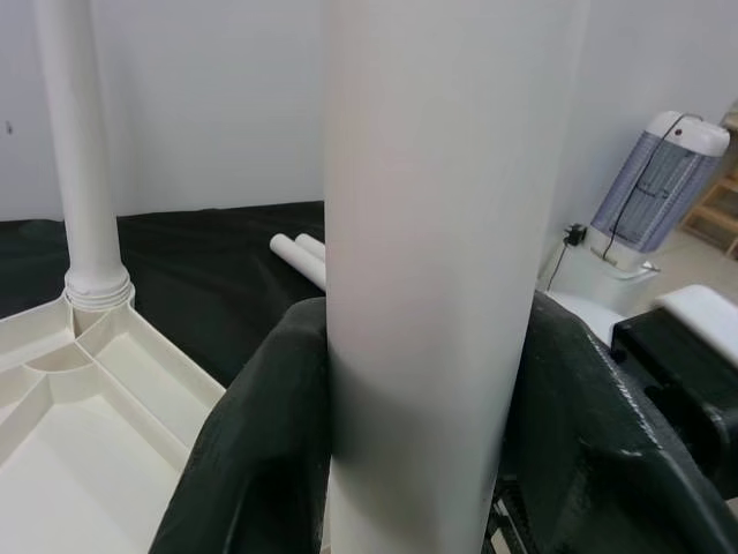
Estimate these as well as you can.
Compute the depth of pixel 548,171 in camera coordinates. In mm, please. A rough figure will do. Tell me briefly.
That's 62 mm.
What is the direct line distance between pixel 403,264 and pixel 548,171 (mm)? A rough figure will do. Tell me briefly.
I'd say 23 mm.
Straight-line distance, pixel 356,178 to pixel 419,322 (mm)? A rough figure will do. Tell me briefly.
Approximately 21 mm.
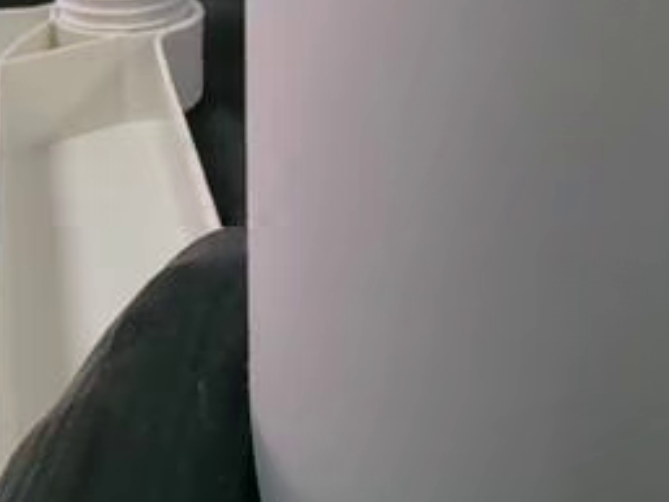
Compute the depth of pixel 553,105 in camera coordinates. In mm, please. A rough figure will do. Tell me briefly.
That's 51 mm.
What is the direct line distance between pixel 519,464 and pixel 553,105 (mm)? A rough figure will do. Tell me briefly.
I'd say 19 mm.
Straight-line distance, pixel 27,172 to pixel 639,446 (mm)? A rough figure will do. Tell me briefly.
Approximately 288 mm.
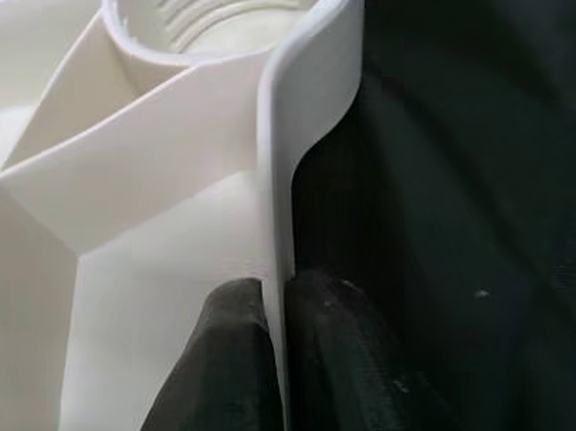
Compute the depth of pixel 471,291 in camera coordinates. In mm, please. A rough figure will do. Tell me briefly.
That's 108 mm.
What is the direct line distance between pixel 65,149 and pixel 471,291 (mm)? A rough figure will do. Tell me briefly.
I'd say 84 mm.
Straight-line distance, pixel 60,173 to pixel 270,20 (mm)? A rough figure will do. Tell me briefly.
Approximately 64 mm.
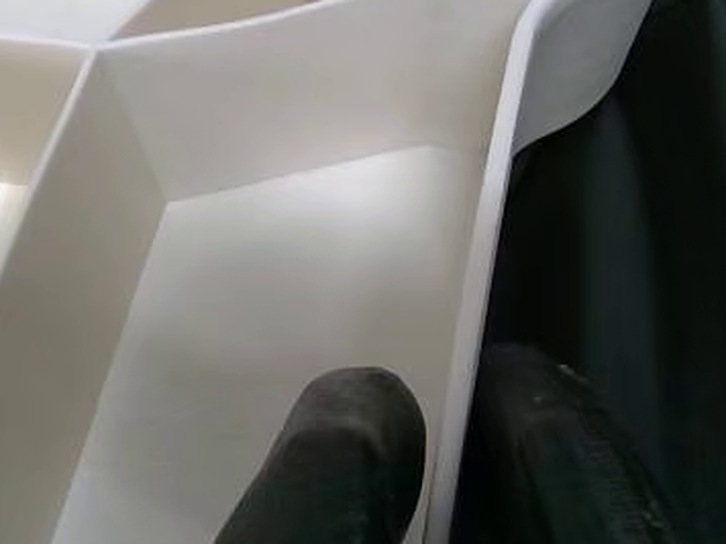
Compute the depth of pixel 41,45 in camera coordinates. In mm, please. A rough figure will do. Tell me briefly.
That's 126 mm.
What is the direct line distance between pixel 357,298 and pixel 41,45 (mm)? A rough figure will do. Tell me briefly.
I'd say 62 mm.
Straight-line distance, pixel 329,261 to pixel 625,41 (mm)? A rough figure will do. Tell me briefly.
Approximately 59 mm.
